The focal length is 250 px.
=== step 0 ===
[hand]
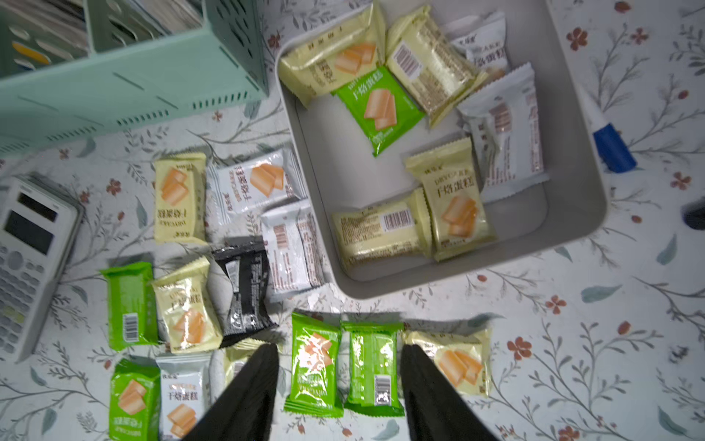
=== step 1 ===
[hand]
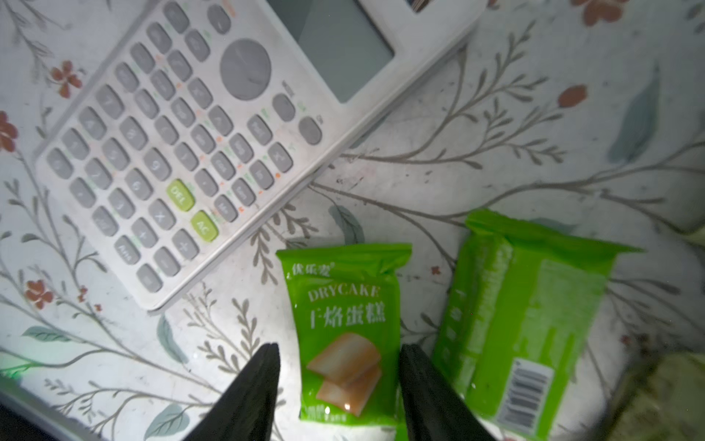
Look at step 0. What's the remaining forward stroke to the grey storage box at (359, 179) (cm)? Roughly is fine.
For the fingertips to be even with the grey storage box at (359, 179), the arm must advance 16 centimeters.
